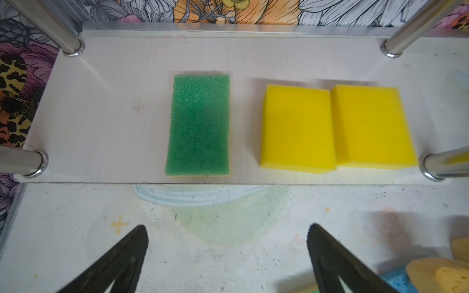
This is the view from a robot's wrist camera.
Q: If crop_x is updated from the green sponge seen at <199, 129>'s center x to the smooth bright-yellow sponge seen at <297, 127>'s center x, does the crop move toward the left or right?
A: Right.
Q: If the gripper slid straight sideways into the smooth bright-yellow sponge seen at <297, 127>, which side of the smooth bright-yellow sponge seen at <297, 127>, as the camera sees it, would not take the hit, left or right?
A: Right.
